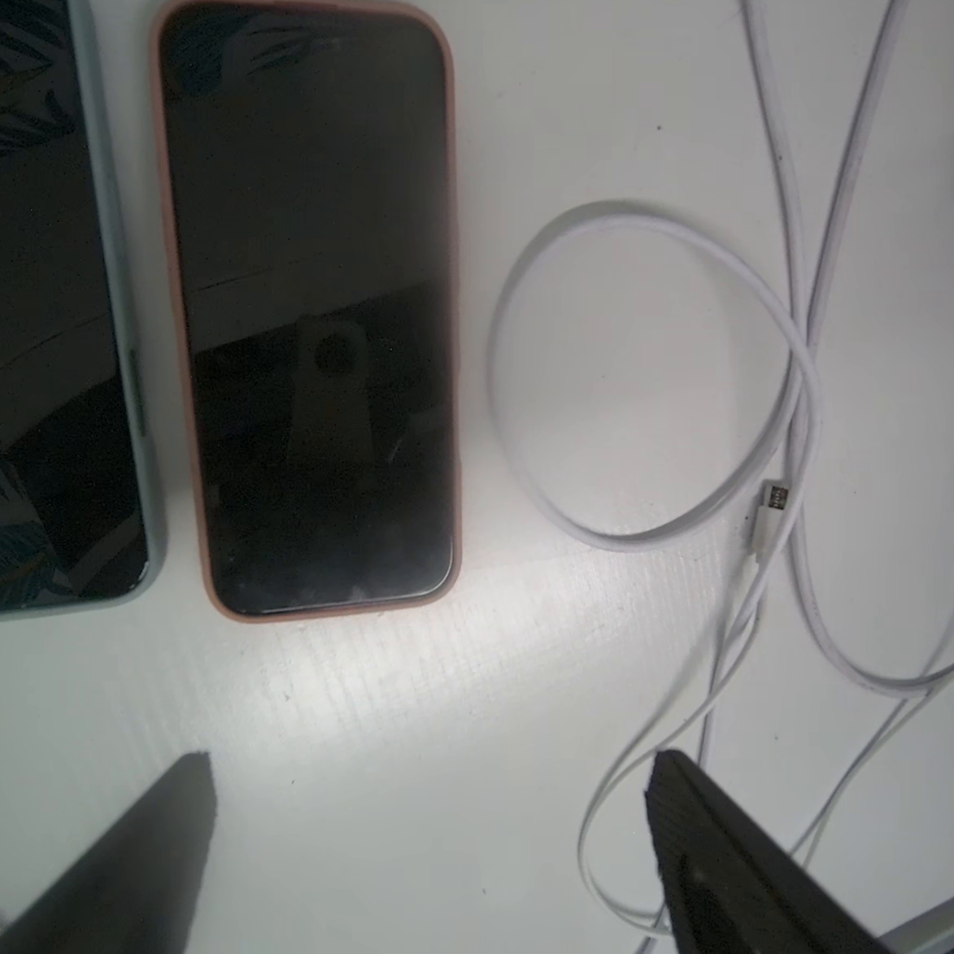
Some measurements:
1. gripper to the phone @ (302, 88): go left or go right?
left
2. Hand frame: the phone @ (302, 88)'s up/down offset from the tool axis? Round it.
10 centimeters up
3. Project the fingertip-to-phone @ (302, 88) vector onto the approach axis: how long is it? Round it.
around 10 centimeters
